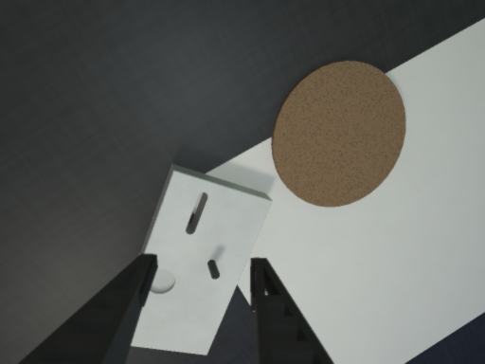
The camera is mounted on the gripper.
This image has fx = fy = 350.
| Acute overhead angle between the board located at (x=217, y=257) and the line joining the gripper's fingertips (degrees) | 70 degrees |
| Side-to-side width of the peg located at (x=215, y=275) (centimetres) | 0.6 centimetres |
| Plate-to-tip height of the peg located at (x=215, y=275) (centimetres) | 1.5 centimetres |
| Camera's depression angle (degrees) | 67 degrees |
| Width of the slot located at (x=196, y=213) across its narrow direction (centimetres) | 0.6 centimetres |
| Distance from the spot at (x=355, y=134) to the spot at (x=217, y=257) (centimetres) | 13.0 centimetres |
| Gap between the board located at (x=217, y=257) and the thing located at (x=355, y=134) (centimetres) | 1.5 centimetres |
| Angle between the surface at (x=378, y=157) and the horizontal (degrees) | 0 degrees |
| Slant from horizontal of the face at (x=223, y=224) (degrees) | 0 degrees |
